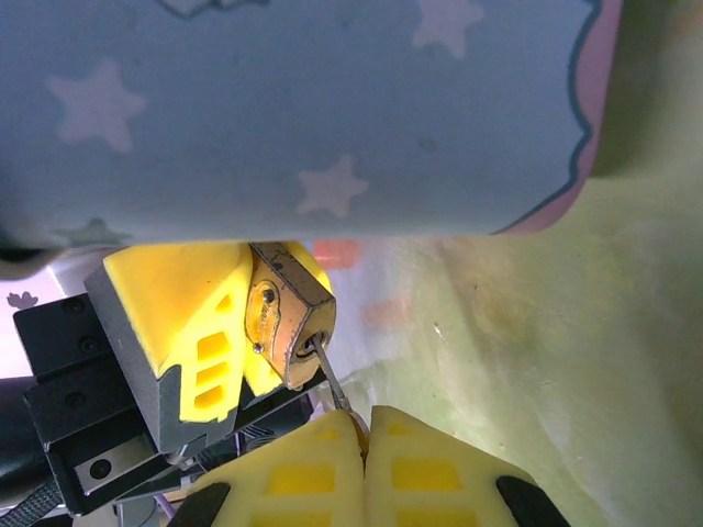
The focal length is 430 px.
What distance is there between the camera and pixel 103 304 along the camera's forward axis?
0.119 meters

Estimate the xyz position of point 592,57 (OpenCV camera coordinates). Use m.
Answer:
(0.027, -0.023, 0.047)

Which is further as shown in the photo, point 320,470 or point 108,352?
point 108,352

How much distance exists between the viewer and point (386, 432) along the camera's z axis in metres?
0.079

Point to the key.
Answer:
[328, 378]

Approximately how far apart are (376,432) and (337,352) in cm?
19.3

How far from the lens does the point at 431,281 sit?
11.7 centimetres

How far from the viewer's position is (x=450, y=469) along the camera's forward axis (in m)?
0.068

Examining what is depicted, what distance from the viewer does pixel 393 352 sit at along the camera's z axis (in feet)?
0.513

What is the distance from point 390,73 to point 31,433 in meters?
0.217

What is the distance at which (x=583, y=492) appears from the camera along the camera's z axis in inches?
2.66

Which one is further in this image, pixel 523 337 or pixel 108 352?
pixel 108 352

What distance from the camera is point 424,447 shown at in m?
0.073

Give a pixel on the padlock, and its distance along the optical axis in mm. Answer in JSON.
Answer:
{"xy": [288, 318], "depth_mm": 95}

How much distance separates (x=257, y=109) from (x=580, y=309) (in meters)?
0.054

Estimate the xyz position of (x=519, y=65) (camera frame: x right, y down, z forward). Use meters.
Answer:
(0.018, -0.021, 0.046)

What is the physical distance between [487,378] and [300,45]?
0.255ft

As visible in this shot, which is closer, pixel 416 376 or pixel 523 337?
pixel 523 337

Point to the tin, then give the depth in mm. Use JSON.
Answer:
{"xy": [328, 109], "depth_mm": 44}

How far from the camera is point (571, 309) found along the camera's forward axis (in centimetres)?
6.6
